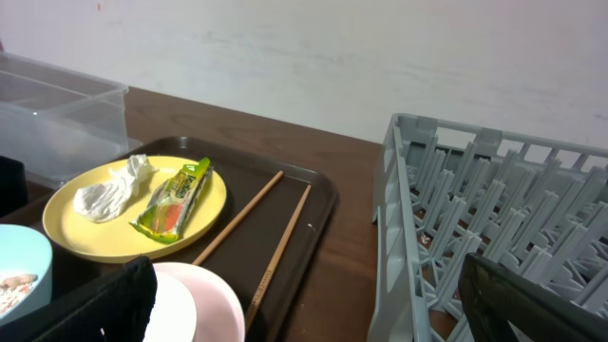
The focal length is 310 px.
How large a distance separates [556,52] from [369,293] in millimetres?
457

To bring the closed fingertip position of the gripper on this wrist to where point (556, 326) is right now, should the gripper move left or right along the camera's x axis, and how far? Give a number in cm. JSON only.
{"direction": "right", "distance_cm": 5.1}

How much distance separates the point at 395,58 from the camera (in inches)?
20.60

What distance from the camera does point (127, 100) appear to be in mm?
652

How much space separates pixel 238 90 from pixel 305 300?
18.92 inches

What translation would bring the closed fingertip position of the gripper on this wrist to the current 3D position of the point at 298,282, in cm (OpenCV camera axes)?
(-0.2, 7.1, 19.5)

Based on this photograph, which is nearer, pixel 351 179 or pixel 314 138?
pixel 351 179

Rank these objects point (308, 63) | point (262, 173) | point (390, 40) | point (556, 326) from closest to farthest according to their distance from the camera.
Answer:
point (556, 326) → point (262, 173) → point (390, 40) → point (308, 63)

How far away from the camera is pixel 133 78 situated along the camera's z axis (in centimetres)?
71.7

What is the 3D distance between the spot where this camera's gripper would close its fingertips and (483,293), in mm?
51

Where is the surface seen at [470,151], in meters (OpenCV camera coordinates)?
(0.253, -0.027, 0.458)

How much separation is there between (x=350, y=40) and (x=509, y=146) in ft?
1.016

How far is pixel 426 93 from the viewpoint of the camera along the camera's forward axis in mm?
534

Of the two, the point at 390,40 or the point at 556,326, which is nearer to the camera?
the point at 556,326

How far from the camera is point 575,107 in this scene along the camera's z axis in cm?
47.7

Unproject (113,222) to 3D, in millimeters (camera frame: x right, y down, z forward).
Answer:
(-203, 58, 332)

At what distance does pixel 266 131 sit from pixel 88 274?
0.380 m

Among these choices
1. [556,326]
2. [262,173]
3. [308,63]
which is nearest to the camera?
[556,326]

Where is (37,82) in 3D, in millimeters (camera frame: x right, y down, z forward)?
(-415, -138, 481)

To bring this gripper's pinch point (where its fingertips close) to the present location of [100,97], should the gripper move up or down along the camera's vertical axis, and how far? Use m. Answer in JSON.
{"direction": "up", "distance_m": 0.125}

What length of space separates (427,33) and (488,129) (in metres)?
0.182

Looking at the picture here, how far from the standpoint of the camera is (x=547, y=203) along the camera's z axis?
363mm

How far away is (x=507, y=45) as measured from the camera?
467 millimetres

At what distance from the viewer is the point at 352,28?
523 mm

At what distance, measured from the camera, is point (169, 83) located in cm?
69.1

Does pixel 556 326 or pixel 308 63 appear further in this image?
pixel 308 63

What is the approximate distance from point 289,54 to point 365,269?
0.418 meters
